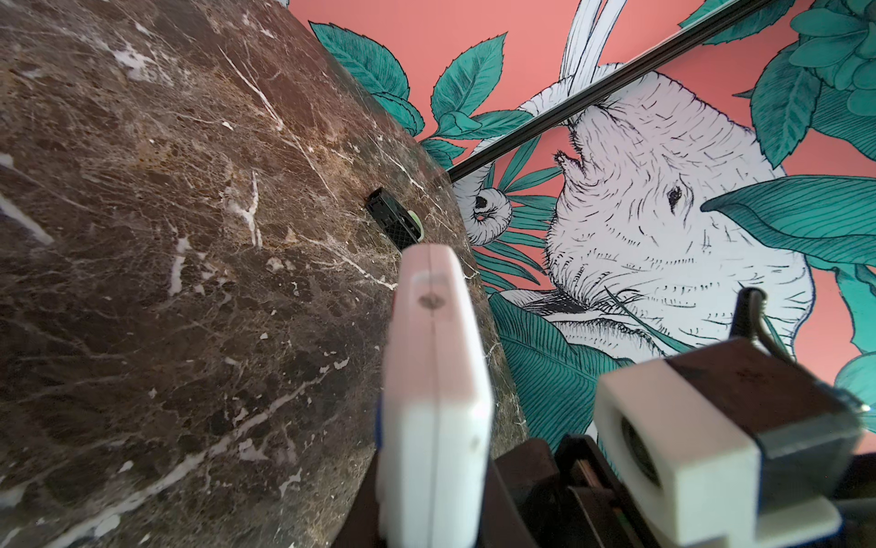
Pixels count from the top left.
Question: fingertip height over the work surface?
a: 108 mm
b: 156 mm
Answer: b

